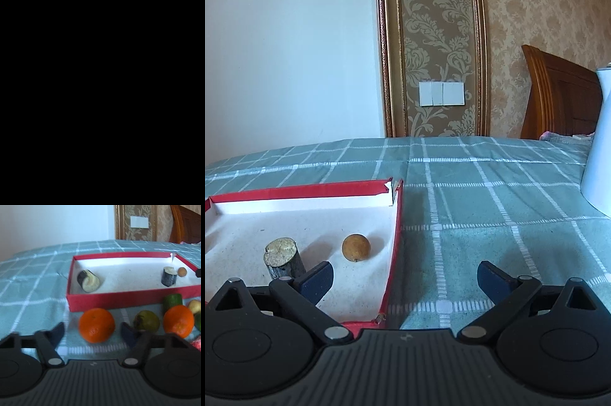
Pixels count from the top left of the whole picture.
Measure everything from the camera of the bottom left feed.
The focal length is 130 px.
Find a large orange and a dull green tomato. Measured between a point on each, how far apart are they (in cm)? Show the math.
Large orange: at (97, 325), depth ≈ 13.8 cm
Dull green tomato: at (146, 321), depth ≈ 14.2 cm
Offset across the image ≈ 5.9 cm
Depth offset = 14.2 - 13.8 = 0.4 cm
Straight-line distance = √(offset across the image² + depth offset²) = √(5.9² + 0.4²) = 5.9 cm
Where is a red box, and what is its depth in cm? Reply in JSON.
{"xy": [138, 297], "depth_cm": 19.0}
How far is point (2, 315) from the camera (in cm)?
19.8
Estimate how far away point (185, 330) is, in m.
0.12
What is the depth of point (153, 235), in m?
0.92
